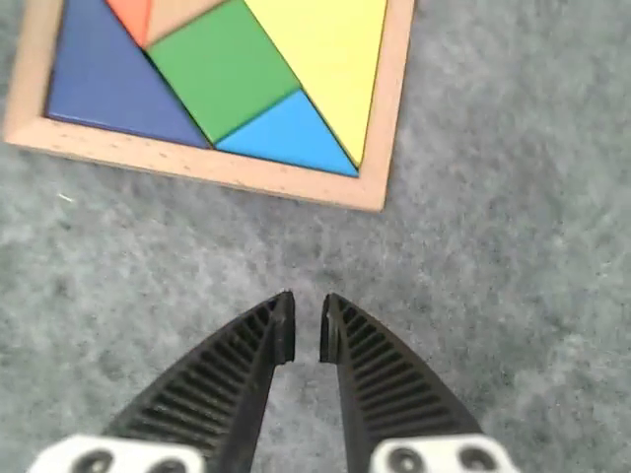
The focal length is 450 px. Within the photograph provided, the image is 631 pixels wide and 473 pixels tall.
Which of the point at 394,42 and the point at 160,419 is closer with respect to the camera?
the point at 160,419

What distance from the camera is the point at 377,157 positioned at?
154 millimetres

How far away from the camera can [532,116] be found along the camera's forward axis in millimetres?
172

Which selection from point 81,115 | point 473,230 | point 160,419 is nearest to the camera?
point 160,419

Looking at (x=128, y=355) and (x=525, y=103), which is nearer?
(x=128, y=355)

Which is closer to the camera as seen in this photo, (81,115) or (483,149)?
(81,115)

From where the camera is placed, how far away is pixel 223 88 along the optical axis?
0.147 metres

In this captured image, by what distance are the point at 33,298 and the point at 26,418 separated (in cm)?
3.9

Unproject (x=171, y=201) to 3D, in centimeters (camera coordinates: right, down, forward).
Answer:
(-4.7, -1.0, 15.2)

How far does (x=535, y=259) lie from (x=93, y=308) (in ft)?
0.520

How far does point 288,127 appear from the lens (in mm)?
150

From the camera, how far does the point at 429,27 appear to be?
6.59 inches

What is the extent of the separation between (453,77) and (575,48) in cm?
5.4

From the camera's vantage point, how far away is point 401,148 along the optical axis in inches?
6.45

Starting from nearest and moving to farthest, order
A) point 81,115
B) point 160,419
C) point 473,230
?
point 160,419 < point 81,115 < point 473,230

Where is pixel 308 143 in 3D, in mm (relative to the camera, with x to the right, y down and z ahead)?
(-1, -30, 151)

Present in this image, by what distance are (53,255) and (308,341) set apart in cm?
8.9

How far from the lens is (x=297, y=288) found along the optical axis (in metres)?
0.157

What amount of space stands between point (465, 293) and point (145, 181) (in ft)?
0.396

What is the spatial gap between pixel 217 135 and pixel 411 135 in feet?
0.230

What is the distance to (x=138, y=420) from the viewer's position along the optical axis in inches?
3.24

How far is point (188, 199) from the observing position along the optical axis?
153mm

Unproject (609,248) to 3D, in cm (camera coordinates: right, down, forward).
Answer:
(11.6, 0.7, 17.4)
